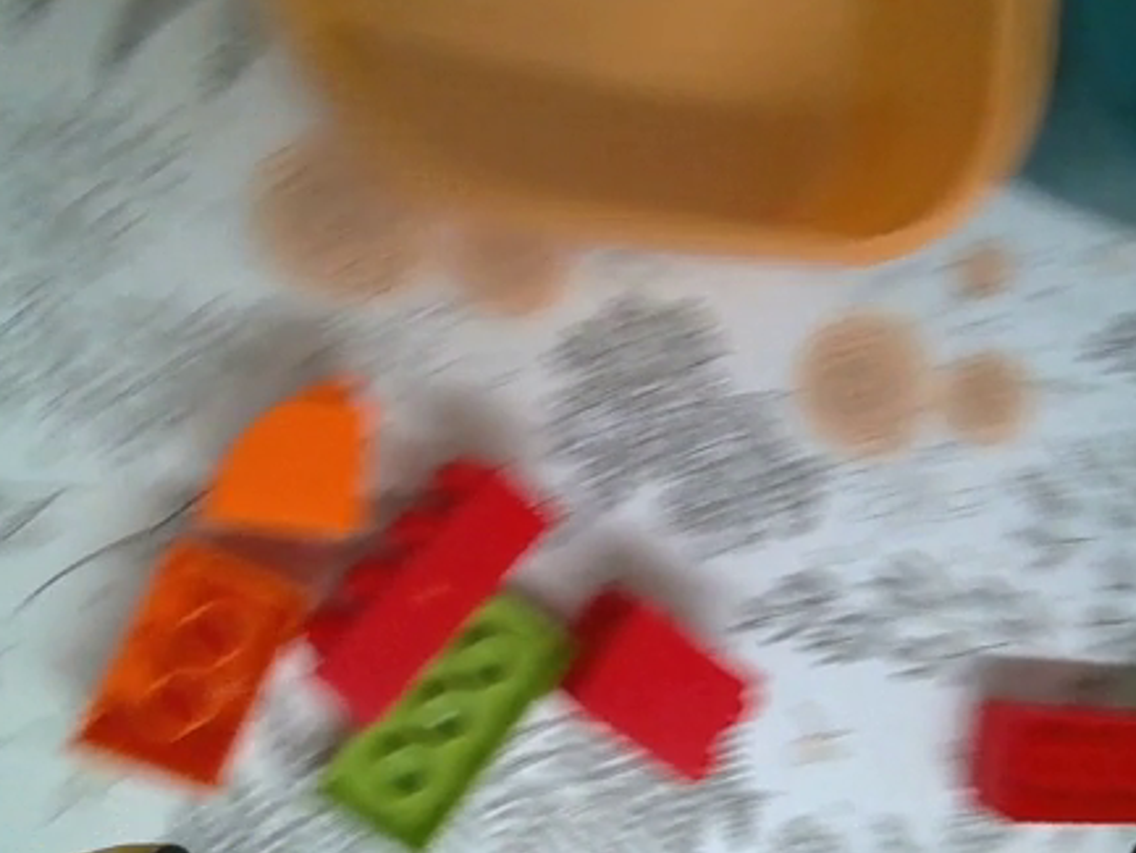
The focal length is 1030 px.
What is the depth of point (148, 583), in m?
0.234
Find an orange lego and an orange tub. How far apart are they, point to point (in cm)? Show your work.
Orange lego: at (216, 618), depth ≈ 22.1 cm
Orange tub: at (733, 66), depth ≈ 27.0 cm
Offset across the image ≈ 18.3 cm
Depth offset = 27.0 - 22.1 = 4.9 cm
Total distance = √(offset across the image² + depth offset²) = √(18.3² + 4.9²) = 18.9 cm
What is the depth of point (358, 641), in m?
0.220
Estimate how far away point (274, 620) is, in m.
0.226
